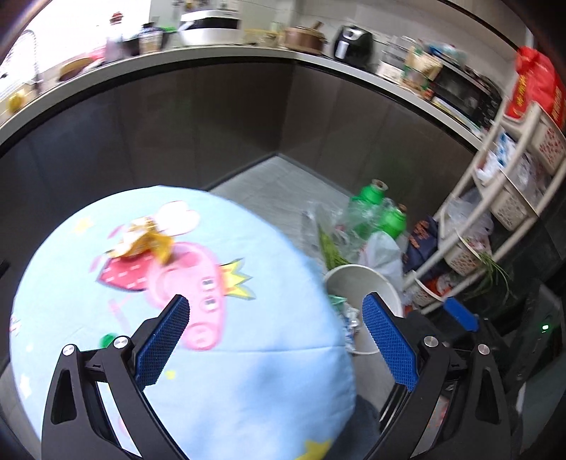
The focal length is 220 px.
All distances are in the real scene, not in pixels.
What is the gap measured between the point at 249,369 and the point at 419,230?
3.135ft

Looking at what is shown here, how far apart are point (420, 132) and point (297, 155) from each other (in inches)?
32.88

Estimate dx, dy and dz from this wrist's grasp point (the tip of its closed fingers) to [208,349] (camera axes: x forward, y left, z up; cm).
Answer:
(8.5, 7.9, -9.3)

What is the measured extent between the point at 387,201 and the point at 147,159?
1004mm

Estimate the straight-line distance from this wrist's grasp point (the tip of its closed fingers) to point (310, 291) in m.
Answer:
0.16

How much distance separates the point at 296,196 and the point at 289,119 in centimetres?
53.6

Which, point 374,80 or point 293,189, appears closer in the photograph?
point 374,80

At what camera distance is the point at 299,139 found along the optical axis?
1.34m

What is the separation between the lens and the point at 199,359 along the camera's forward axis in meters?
0.21

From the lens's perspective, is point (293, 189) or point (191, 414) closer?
point (191, 414)

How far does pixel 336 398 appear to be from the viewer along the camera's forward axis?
19.8 cm

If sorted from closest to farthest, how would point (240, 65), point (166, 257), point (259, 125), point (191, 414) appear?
1. point (191, 414)
2. point (166, 257)
3. point (240, 65)
4. point (259, 125)

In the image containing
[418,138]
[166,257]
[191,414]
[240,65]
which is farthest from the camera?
[418,138]

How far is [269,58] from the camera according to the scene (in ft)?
2.76

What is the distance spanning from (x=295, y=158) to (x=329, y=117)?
0.41 m

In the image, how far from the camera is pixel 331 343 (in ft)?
0.79

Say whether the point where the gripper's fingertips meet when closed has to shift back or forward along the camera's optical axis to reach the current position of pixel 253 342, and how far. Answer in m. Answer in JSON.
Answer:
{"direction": "forward", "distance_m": 0.100}

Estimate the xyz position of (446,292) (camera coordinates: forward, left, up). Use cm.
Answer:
(74.0, -76.4, -24.7)

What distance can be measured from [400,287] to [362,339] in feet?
1.55

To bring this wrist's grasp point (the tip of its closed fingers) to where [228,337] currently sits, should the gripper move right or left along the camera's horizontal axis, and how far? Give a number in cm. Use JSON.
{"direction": "left", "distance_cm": 5.7}

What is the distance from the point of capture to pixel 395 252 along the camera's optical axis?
810mm

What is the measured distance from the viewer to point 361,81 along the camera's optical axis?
863 millimetres

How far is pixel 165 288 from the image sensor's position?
9.85 inches

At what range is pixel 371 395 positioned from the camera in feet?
2.16

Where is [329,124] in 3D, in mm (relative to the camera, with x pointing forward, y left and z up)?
(1141, -304, 675)

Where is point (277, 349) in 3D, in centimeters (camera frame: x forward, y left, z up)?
(22.9, 0.0, -13.0)

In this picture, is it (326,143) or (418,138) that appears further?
(326,143)
